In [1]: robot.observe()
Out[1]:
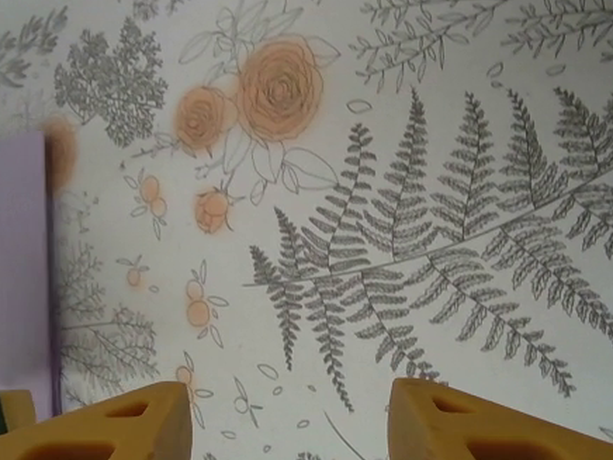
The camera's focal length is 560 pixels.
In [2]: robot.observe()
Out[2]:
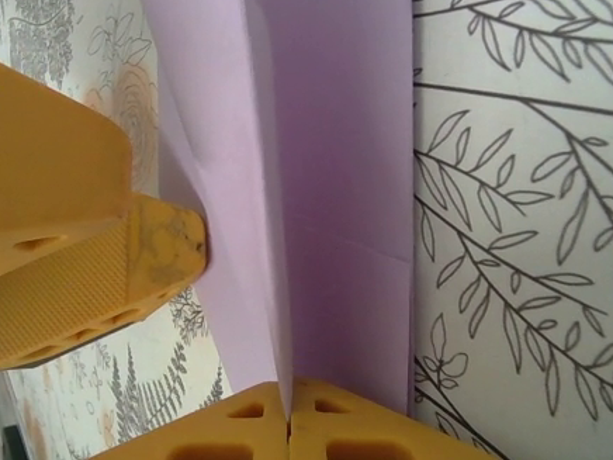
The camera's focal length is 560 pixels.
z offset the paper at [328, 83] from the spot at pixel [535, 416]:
26 millimeters
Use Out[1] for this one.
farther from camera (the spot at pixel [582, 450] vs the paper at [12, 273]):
the paper at [12, 273]
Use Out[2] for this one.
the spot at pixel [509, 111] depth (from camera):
68 millimeters
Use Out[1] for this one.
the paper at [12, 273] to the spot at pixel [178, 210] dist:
140 millimeters
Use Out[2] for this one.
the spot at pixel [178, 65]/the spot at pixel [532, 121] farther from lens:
the spot at pixel [178, 65]
